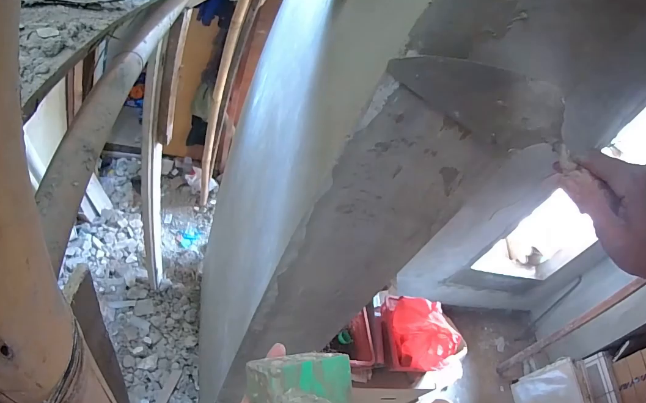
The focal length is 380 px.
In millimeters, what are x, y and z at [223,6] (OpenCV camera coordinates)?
(-616, -1183, 1985)

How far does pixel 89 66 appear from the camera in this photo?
6.574 ft

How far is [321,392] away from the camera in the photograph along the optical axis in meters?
0.250

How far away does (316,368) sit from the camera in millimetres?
257

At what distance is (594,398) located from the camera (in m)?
1.950

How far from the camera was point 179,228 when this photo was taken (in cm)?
281.9

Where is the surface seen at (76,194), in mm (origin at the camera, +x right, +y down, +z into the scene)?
(-268, -22, 346)

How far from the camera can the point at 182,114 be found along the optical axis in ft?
9.049

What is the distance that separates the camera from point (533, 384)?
303.7 cm

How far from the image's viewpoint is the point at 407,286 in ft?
7.390

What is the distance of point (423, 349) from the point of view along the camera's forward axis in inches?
58.01
